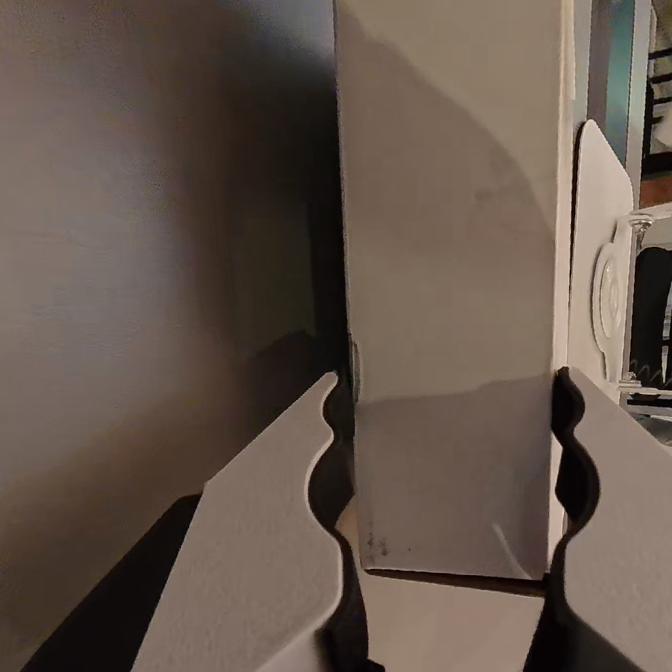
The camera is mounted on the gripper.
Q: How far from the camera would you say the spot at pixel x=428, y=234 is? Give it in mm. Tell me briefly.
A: Somewhere near 134 millimetres.
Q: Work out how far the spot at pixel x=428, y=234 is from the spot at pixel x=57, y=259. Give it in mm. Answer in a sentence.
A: That's roughly 76 millimetres.
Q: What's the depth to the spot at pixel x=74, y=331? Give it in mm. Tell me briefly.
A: Looks like 128 millimetres.
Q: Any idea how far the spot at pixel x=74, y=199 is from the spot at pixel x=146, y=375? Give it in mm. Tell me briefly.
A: About 38 millimetres, straight-line.
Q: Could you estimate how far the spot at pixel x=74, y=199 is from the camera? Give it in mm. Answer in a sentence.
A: It's about 131 millimetres away.
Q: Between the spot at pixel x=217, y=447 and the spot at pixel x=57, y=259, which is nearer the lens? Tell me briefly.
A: The spot at pixel x=57, y=259, it seems.
